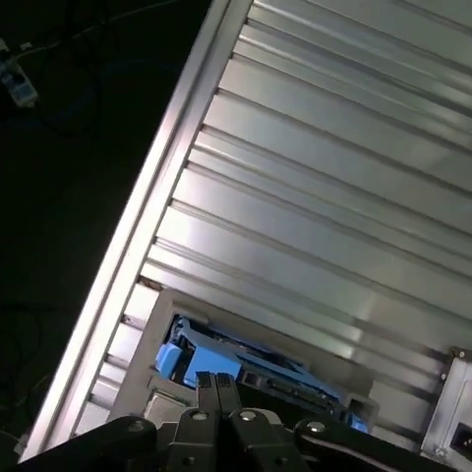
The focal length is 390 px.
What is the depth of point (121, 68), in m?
1.214
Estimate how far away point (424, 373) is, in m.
0.367
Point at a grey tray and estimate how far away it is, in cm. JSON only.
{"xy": [153, 339], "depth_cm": 35.5}
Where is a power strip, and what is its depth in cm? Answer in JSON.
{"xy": [8, 74], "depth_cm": 116.4}
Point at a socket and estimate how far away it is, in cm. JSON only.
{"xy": [470, 443], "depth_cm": 32.2}
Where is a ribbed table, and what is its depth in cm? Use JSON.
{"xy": [349, 168], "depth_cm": 37.7}
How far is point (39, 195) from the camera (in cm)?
117.7
